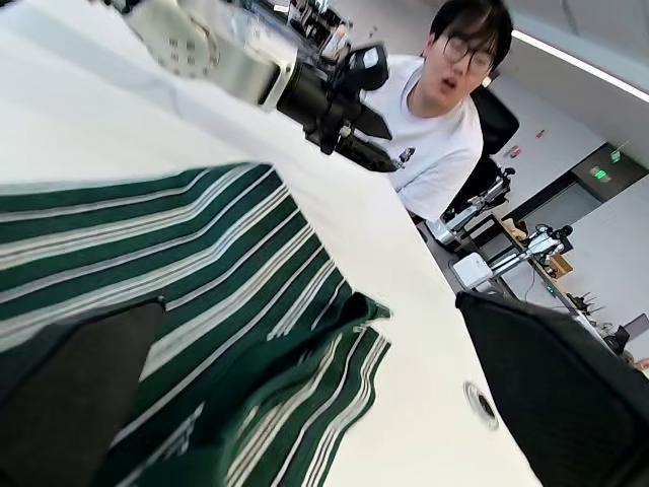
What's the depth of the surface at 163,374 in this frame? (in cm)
15.1cm
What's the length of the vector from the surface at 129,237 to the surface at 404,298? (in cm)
32.1cm
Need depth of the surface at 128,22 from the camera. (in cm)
26.1cm
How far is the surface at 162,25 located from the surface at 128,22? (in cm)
3.0cm
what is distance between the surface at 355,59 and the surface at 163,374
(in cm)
34.0cm
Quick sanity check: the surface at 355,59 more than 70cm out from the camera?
No
